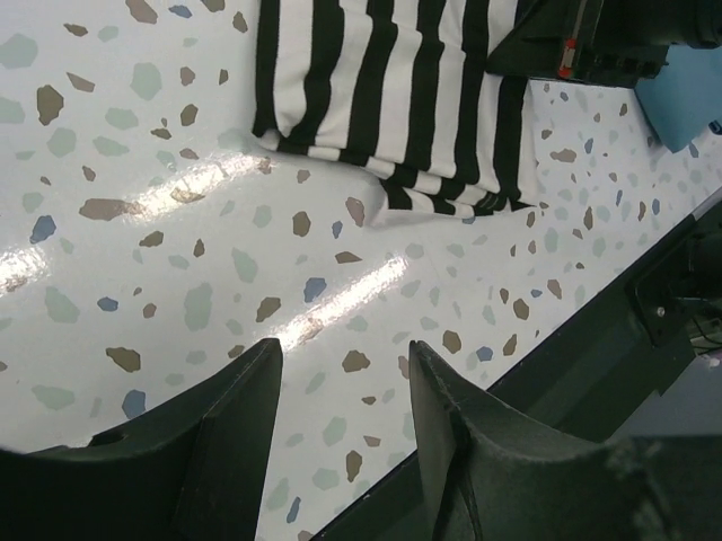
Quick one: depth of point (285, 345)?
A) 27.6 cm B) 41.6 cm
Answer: A
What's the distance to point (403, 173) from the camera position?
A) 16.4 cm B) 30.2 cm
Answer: B
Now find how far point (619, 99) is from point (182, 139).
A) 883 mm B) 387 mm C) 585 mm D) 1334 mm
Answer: B
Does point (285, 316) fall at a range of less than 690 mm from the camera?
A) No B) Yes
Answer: B
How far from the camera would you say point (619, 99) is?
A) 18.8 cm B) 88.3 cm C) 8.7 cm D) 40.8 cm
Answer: D
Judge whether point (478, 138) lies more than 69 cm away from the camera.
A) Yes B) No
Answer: B
